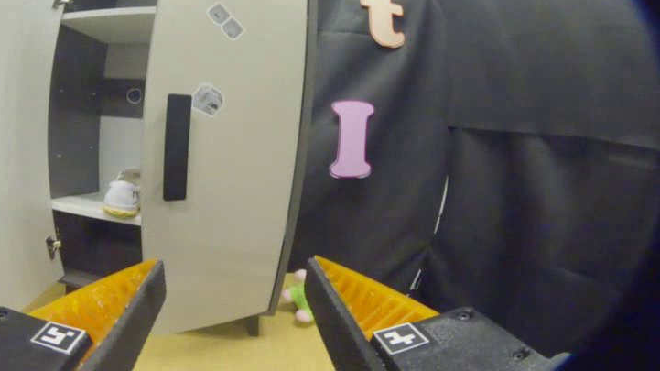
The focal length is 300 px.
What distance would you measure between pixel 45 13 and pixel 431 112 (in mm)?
1262

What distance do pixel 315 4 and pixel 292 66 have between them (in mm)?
146

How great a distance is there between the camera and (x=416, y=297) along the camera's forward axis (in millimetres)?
1306

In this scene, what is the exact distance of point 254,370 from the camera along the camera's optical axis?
0.495 m

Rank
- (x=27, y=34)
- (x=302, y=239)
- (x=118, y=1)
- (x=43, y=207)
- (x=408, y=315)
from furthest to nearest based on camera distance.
(x=302, y=239), (x=118, y=1), (x=43, y=207), (x=27, y=34), (x=408, y=315)

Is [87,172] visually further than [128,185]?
Yes

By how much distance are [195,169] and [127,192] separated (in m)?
0.178

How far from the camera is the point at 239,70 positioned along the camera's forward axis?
1.258ft

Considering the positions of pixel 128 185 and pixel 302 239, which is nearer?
pixel 128 185

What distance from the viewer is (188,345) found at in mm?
510

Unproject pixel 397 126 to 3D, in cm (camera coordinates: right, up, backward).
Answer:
(27.3, 24.2, -110.1)

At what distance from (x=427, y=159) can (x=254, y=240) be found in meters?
0.884

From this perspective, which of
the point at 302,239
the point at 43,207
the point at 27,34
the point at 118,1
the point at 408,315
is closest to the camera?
the point at 408,315

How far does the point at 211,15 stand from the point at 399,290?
140.6 centimetres

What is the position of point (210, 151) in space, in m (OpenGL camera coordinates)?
(-0.172, 0.055, -0.393)

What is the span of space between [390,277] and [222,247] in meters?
1.010

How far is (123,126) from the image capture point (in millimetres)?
609

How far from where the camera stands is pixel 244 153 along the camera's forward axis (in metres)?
0.429

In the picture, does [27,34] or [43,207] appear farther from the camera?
[43,207]

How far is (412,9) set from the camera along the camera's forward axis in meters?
1.020

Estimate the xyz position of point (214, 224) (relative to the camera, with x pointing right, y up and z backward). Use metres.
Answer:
(-0.177, -0.074, -0.432)

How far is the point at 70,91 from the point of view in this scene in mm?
401

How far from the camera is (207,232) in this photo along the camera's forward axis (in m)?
0.427
